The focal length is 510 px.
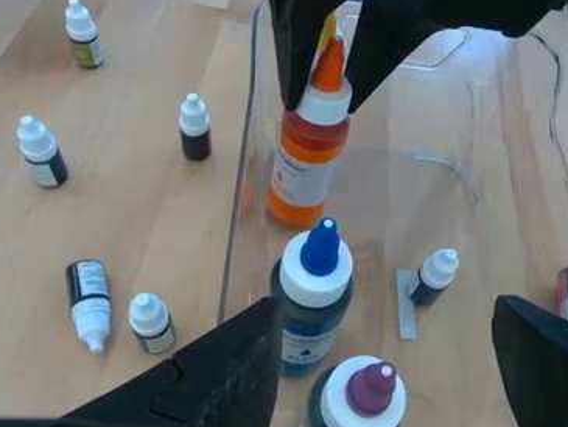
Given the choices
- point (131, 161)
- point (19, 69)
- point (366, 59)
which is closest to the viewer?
point (366, 59)

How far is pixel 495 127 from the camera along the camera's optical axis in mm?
387

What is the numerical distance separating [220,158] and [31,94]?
0.455 ft

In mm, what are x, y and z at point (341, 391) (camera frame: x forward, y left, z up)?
(164, -19, -59)

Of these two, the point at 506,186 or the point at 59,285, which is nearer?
the point at 59,285

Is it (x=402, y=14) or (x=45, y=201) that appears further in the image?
(x=45, y=201)

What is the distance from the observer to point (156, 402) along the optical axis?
0.207 ft

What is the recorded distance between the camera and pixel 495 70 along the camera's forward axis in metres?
0.429

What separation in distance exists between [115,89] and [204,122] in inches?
3.68

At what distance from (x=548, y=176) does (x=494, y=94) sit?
90mm

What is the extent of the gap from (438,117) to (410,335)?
186 mm

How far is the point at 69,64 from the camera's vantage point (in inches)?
15.04

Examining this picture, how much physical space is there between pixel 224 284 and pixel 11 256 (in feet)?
0.389

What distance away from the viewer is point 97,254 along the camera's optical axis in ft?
0.973

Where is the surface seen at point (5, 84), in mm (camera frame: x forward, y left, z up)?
(365, 191, 88)

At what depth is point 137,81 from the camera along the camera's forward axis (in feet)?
1.244

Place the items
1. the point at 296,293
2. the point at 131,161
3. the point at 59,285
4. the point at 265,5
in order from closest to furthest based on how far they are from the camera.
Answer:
1. the point at 296,293
2. the point at 59,285
3. the point at 131,161
4. the point at 265,5

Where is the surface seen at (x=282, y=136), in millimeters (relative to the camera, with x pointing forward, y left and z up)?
(261, 0, 39)

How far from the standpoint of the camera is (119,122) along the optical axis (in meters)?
0.355

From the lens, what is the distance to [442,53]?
1.425ft

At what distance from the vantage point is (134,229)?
0.308 meters

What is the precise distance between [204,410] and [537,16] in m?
0.153

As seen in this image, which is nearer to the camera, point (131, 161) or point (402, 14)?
point (402, 14)
